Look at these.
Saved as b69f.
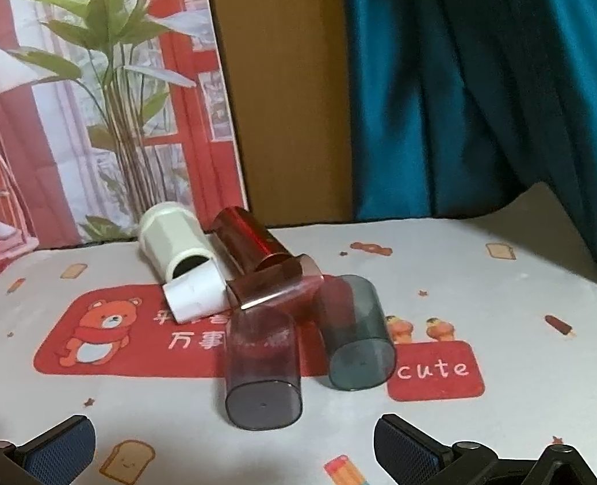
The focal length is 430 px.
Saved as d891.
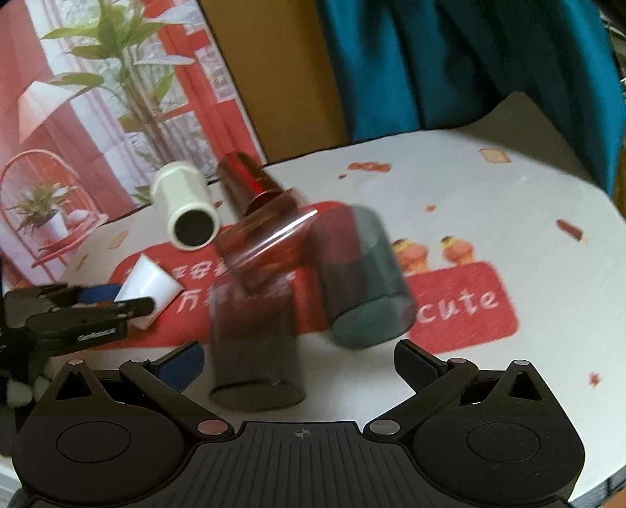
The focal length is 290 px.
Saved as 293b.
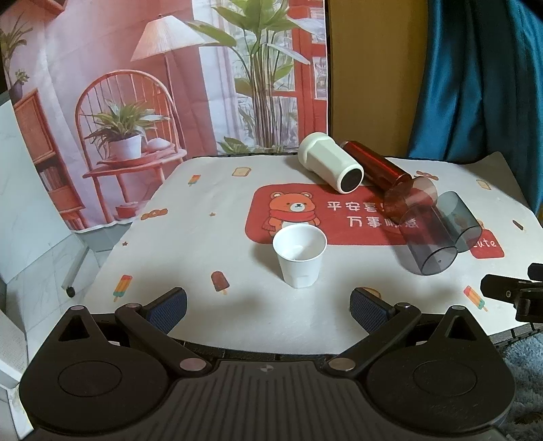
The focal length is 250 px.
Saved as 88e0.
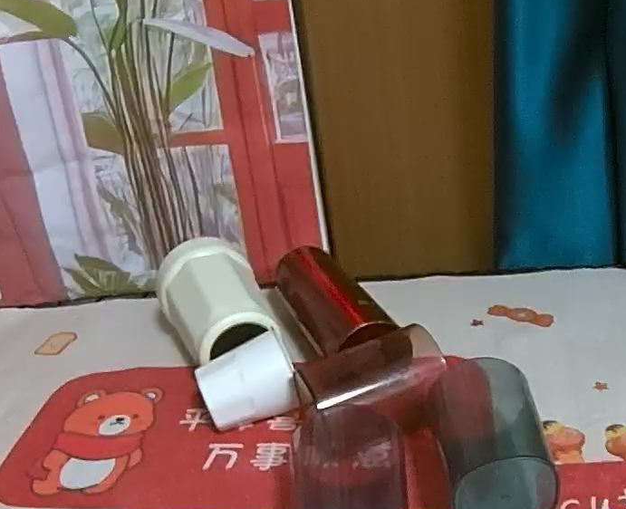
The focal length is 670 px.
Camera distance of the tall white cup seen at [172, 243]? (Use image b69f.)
About 510 millimeters.
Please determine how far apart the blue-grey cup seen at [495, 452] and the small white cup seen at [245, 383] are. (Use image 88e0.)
~195 millimeters
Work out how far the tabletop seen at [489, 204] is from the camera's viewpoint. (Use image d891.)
Around 268 millimeters.
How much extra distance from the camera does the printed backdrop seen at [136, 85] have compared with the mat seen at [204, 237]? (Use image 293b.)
Estimated 208 millimeters.
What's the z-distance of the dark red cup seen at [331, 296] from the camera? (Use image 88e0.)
547 millimeters.
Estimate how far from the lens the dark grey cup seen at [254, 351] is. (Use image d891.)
I'd estimate 174 millimeters.
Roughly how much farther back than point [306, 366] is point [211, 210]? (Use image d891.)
Looks like 117 millimeters.
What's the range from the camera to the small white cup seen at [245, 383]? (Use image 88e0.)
Its depth is about 467 millimeters.
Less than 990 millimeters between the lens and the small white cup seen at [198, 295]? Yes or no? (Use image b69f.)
Yes
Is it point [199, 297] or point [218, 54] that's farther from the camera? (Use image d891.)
Point [218, 54] lies farther out.
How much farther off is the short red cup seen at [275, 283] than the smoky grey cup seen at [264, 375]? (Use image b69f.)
About 114 millimeters.
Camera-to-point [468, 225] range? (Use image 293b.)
311 millimeters, roughly.
